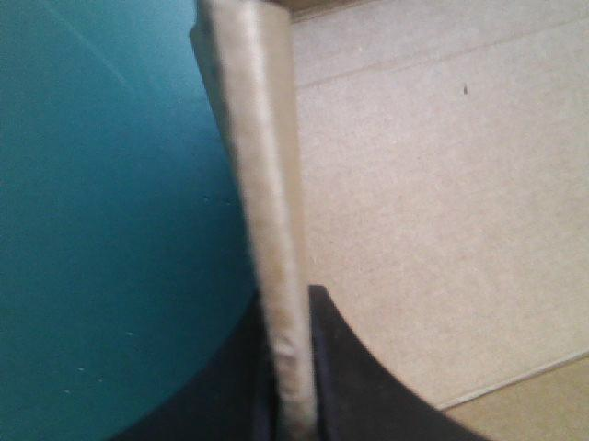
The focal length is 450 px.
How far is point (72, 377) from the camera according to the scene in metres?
0.22

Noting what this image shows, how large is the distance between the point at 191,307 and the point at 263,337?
0.14m

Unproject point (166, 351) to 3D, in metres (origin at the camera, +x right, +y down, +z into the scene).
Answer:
(-0.059, 0.073, 0.218)

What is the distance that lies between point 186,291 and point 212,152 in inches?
2.63

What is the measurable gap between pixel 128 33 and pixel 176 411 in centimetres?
17.1

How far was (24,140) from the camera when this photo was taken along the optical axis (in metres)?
0.20

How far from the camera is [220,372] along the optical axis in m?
0.08

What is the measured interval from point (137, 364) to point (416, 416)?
0.609ft

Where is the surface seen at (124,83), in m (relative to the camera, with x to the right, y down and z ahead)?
(-0.071, -0.050, 0.197)

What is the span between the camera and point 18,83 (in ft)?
0.64

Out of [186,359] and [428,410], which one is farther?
[186,359]

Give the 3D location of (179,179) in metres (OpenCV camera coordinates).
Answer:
(-0.050, -0.008, 0.204)

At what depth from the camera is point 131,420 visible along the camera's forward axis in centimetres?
22.3

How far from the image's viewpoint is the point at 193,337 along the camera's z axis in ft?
0.71

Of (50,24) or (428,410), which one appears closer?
(428,410)

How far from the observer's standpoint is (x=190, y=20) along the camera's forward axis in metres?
0.19

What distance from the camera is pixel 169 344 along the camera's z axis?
0.22m

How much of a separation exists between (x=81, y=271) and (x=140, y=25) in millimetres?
113

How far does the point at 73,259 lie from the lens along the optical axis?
20.8 cm

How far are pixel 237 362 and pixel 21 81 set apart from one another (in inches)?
6.88

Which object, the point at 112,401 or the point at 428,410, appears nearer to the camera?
the point at 428,410
